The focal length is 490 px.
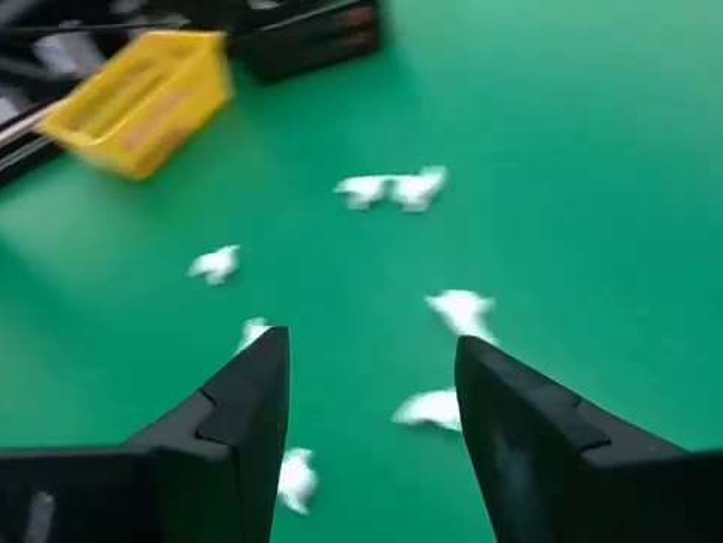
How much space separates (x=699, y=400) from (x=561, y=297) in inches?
2.77

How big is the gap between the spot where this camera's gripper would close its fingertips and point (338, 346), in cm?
16.1

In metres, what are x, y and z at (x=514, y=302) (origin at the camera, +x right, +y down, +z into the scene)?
(0.078, 0.016, 0.257)

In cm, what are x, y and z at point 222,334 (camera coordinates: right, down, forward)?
(-8.7, 3.9, 29.7)

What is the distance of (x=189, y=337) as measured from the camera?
0.998 feet

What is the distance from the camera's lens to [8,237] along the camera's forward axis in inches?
17.81

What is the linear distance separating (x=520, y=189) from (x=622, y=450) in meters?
0.254

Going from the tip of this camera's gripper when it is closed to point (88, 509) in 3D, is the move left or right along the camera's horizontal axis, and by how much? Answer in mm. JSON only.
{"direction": "left", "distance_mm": 23}

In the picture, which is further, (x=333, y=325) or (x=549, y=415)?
(x=333, y=325)

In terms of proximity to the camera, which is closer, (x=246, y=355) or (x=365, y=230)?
(x=246, y=355)

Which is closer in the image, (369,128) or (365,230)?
(365,230)

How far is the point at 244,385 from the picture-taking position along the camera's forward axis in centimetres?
7.6

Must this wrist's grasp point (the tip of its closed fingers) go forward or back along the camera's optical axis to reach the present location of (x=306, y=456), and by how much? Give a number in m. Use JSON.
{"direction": "forward", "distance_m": 0.126}

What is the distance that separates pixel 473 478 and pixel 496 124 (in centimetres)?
23.4

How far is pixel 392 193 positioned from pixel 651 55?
0.651 ft

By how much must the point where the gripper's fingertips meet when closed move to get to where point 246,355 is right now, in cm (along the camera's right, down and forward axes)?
(-2.4, -0.4, -2.2)

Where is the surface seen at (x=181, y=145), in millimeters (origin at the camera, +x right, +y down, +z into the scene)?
(-172, -120, 453)

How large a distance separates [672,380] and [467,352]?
160 mm

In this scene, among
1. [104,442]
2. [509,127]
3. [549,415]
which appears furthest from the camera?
[509,127]

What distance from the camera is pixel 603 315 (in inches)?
9.44

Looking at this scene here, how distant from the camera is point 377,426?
0.236m

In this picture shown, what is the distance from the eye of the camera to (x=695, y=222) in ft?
0.841

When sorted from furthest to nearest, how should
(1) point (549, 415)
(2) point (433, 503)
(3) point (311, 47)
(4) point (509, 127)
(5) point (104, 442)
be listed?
(3) point (311, 47), (4) point (509, 127), (5) point (104, 442), (2) point (433, 503), (1) point (549, 415)

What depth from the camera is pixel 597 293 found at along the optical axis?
0.811 ft

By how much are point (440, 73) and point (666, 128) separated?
0.562 ft

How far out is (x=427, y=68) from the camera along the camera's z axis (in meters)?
0.407

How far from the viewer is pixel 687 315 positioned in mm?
228
